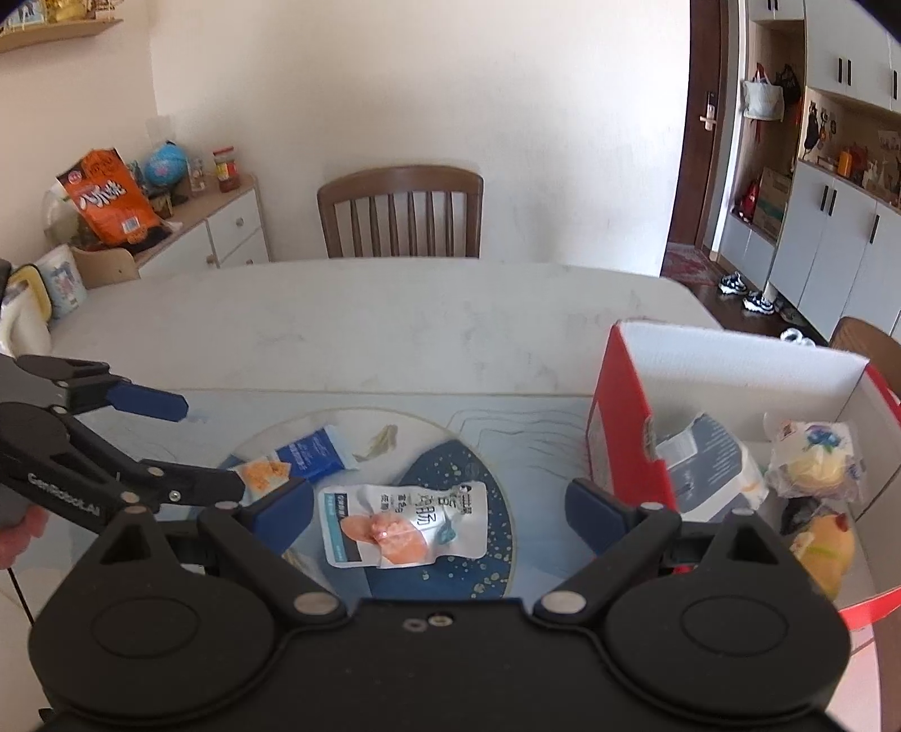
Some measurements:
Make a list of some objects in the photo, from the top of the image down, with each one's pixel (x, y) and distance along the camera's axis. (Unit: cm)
1. blue globe: [166, 166], 93.4 cm
2. red lidded jar: [228, 175], 102.7 cm
3. wooden chair: [390, 182], 105.2 cm
4. wooden chair: [98, 269], 63.0 cm
5. black and white shoe: [733, 284], 212.8 cm
6. black and white shoe: [755, 302], 195.8 cm
7. blue snack packet: [319, 455], 31.0 cm
8. gray and white package: [712, 474], 24.2 cm

